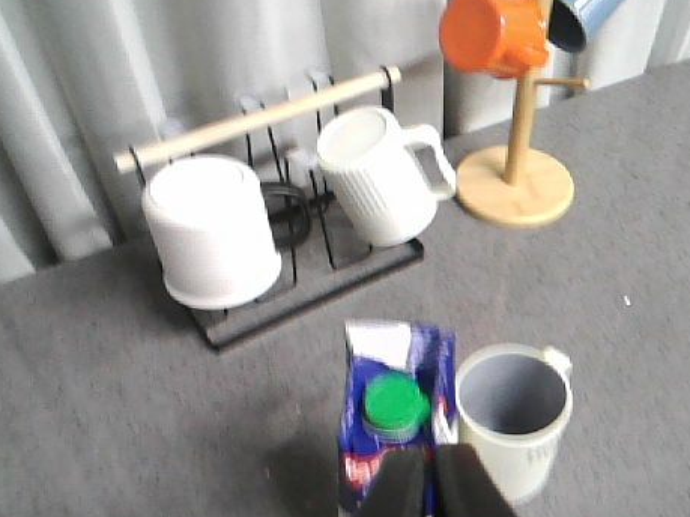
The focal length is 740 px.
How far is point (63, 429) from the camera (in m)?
0.603
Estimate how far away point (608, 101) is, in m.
0.906
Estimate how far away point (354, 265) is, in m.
0.730
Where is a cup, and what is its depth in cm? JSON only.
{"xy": [373, 170], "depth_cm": 60.3}
